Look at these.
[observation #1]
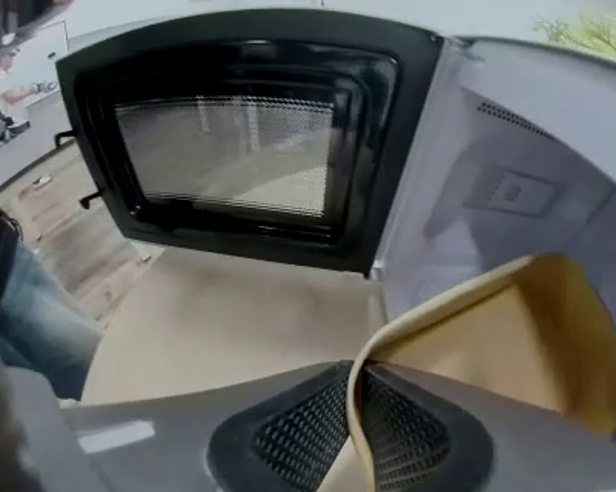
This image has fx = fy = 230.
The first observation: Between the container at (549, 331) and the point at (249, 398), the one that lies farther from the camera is the container at (549, 331).
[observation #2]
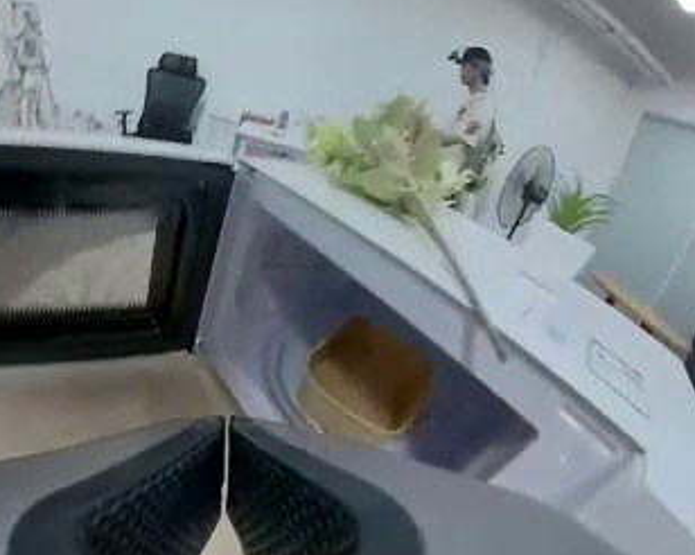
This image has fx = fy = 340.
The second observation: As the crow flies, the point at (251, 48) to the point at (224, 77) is 14.0 inches.
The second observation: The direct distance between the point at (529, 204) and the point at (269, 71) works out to 113.0 inches.
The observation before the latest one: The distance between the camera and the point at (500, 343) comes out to 4.1 inches.
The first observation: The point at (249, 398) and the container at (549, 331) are 7.2 inches apart.
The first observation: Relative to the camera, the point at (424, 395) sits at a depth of 2.7 inches.
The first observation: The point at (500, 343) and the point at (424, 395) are 3.4 inches apart.
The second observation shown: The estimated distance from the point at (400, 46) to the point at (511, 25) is 48.5 inches.
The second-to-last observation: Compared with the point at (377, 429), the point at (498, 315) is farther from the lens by 0.9 inches.
